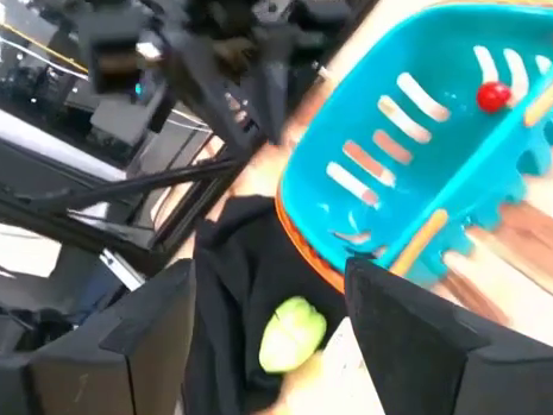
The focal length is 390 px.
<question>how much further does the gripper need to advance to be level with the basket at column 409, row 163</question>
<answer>27.6 centimetres</answer>
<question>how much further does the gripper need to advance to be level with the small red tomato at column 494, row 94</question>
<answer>24.3 centimetres</answer>
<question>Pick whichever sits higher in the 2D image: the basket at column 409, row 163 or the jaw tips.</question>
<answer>the basket at column 409, row 163</answer>
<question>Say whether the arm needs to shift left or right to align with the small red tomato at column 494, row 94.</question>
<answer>right</answer>
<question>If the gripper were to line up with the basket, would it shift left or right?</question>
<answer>right</answer>
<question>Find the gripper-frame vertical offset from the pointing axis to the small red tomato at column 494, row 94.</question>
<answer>3.1 centimetres up</answer>
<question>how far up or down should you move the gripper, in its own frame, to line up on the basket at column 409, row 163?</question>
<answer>3.7 centimetres down</answer>
